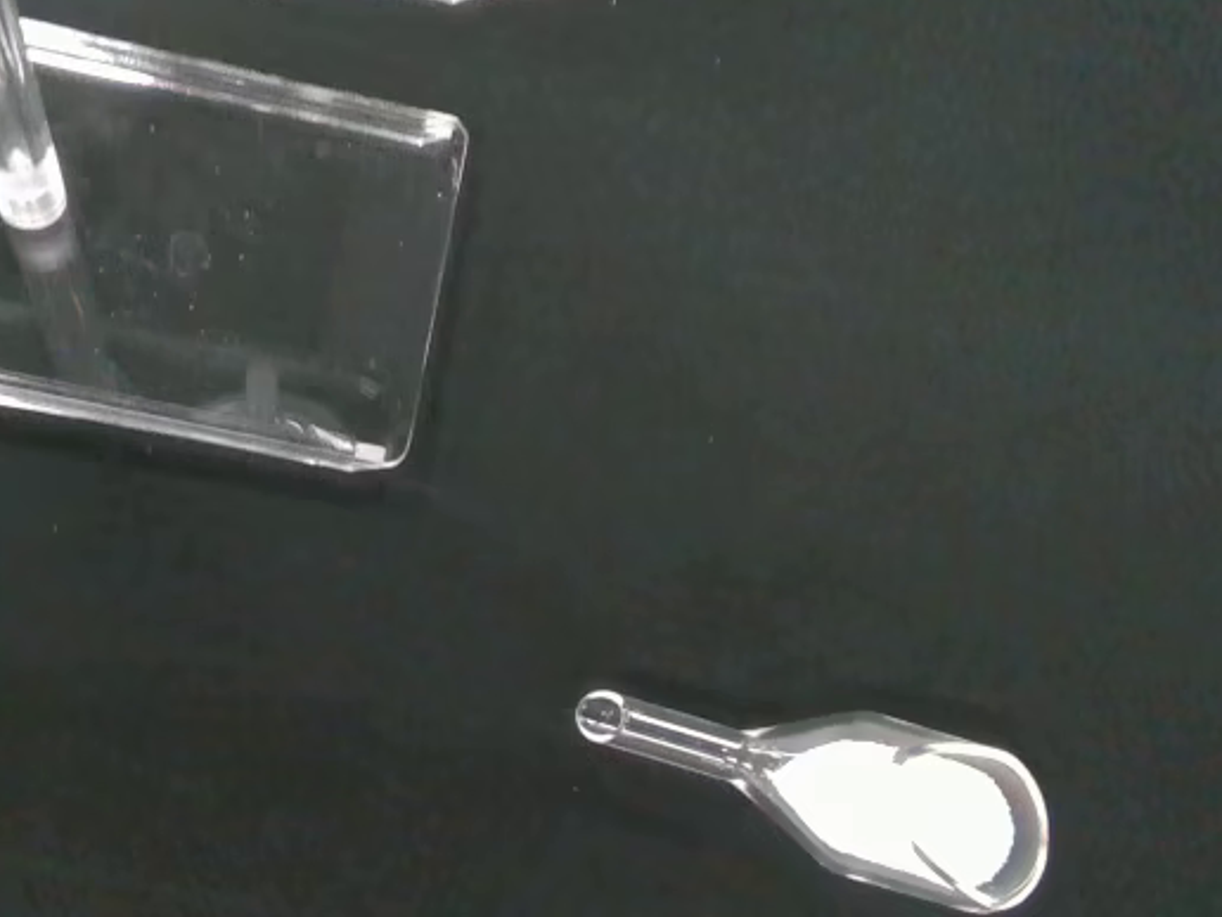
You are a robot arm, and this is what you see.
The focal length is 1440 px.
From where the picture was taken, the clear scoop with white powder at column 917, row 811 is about 32.8 centimetres away.
